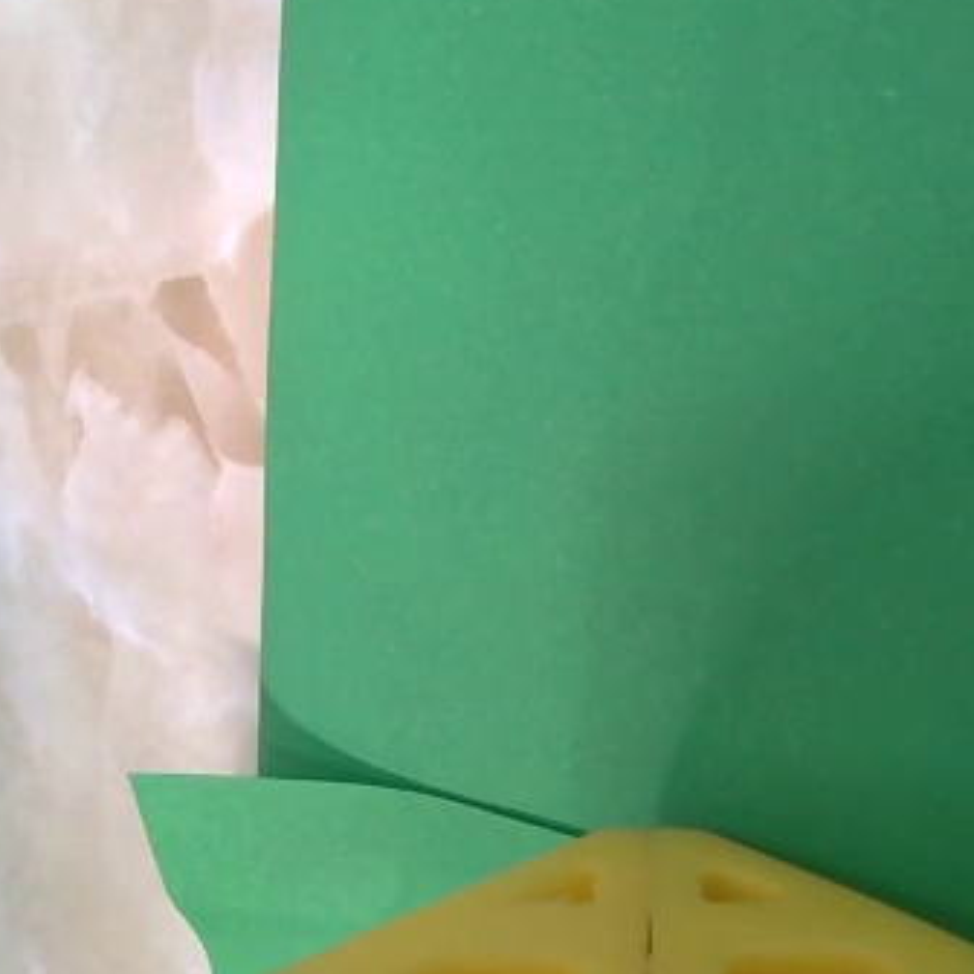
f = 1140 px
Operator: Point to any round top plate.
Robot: Not in view.
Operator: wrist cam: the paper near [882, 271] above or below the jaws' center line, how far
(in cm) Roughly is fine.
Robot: Up 5 centimetres.
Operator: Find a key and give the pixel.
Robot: Not in the image.
